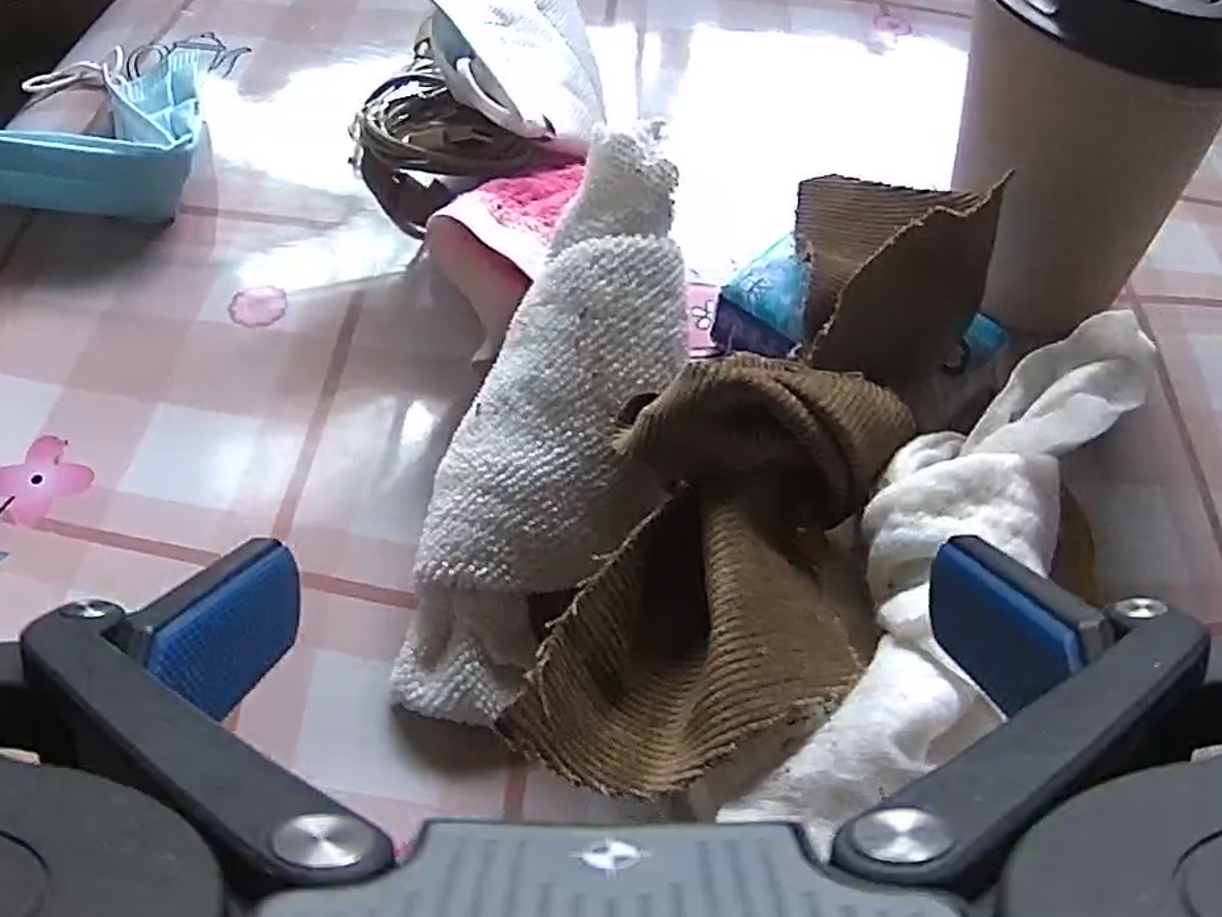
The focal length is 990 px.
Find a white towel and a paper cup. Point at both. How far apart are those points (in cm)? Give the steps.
White towel: at (570, 401), depth ≈ 21.6 cm
Paper cup: at (1084, 124), depth ≈ 23.8 cm
Gap across the image ≈ 15.2 cm
Depth gap = 23.8 − 21.6 = 2.2 cm
Total distance = √(gap across the image² + depth gap²) = √(15.2² + 2.2²) = 15.4 cm
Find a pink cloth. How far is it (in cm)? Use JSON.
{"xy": [524, 210], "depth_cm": 26.5}
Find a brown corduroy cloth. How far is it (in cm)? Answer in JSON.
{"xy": [728, 585], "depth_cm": 17.5}
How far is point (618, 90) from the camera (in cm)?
38.5
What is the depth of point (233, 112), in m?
0.36
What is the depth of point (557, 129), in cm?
29.3
